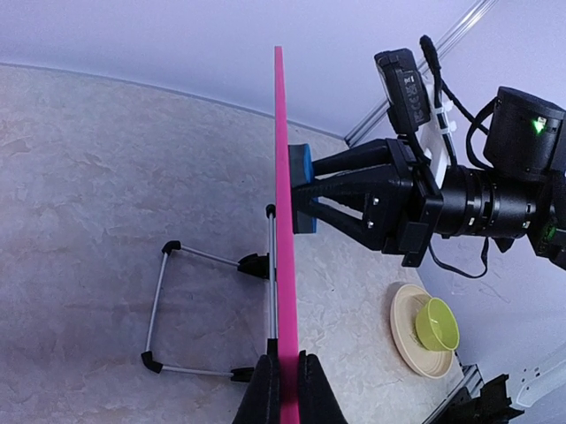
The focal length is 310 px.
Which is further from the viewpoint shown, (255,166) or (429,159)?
(255,166)

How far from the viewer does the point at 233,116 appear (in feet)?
2.037

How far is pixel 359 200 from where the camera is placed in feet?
0.736

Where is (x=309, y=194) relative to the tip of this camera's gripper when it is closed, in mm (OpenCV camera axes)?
(17, -63, 129)

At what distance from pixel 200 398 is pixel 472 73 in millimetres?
879

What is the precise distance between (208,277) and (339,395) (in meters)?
0.239

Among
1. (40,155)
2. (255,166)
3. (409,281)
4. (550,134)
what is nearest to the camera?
(550,134)

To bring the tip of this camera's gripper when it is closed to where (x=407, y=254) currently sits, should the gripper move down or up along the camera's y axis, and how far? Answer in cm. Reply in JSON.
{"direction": "up", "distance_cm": 2.0}

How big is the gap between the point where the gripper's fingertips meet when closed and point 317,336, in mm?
348

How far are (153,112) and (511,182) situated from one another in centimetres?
51.7

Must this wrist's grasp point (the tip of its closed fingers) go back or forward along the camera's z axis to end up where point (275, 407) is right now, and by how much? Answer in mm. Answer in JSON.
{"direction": "back", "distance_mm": 27}

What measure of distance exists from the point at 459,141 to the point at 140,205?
0.722m

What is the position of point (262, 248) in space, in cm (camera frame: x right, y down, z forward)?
(-3.2, 5.3, 45.7)

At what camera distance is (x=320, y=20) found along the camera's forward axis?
0.563 metres

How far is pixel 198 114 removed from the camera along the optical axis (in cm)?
55.7

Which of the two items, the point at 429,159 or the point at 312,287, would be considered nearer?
the point at 429,159

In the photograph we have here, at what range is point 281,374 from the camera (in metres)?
0.084

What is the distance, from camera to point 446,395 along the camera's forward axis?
49.2 cm

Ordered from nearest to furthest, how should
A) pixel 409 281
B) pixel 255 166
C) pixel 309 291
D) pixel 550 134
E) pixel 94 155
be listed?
pixel 550 134 → pixel 94 155 → pixel 309 291 → pixel 255 166 → pixel 409 281

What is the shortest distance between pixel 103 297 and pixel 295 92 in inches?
24.27

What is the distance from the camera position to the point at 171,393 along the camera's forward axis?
26.4 centimetres

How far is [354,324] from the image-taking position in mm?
471

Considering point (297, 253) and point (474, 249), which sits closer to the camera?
point (297, 253)

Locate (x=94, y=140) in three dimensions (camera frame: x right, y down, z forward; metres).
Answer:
(-0.272, -0.104, 0.383)

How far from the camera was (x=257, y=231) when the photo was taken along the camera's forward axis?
18.59 inches

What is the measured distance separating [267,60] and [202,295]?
498mm

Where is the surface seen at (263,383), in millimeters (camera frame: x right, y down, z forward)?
(-5, 45, 74)
